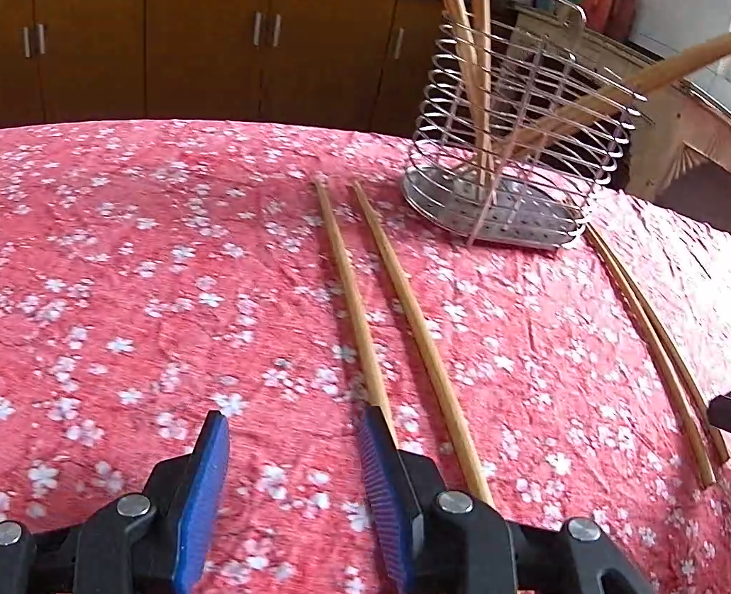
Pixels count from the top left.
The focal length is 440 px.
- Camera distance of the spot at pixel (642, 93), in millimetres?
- 221 mm
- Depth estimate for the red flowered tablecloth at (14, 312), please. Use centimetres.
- 15.2 cm
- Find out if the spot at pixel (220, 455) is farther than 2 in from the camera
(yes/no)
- yes
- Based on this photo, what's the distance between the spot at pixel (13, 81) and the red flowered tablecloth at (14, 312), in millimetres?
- 1446 mm
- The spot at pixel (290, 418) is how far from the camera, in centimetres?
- 15.5 cm
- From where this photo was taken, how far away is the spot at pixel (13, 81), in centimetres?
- 95.2 cm
